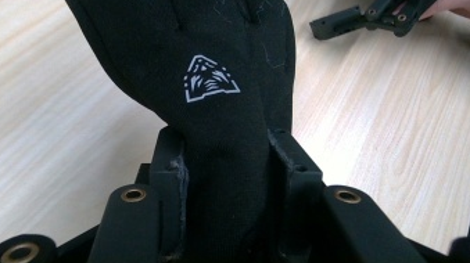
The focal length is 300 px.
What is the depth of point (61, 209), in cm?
18.8
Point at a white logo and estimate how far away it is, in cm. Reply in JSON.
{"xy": [208, 80], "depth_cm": 8.9}
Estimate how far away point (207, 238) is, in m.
0.081
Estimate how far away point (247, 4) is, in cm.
10.6
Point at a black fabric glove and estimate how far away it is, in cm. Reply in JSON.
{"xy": [186, 22], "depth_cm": 9.3}
